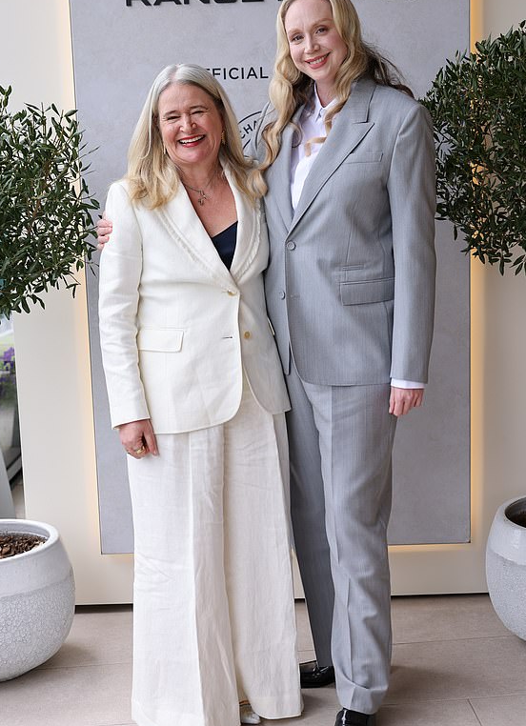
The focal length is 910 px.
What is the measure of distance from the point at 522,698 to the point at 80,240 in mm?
1920

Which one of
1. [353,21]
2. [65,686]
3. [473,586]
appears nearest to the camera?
[353,21]

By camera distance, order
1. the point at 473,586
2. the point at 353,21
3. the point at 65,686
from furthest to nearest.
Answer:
the point at 473,586 → the point at 65,686 → the point at 353,21

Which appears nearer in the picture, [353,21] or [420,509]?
[353,21]

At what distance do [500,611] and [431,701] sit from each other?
0.44 m

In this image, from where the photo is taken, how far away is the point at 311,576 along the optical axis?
2.78 meters

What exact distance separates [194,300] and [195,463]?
0.43 metres

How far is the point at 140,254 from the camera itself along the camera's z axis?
2411mm

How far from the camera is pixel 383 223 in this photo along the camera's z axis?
2436 mm

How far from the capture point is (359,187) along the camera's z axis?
2359 mm

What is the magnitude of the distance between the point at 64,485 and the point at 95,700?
87cm

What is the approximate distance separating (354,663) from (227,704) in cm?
37

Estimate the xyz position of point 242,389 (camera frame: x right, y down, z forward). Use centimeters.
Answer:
(-5, 7, 244)

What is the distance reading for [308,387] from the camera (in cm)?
251

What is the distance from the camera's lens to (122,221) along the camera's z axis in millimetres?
2391

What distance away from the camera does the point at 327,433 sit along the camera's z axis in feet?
8.17

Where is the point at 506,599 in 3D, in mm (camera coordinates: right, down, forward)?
(790, 768, 2948)

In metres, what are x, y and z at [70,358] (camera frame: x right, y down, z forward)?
(-0.70, -0.02, 3.33)

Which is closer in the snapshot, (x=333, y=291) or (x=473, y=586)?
(x=333, y=291)

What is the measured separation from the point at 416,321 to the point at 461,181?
692 mm

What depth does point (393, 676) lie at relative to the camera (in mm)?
2892

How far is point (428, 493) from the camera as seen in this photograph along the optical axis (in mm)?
3387

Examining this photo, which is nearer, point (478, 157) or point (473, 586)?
point (478, 157)
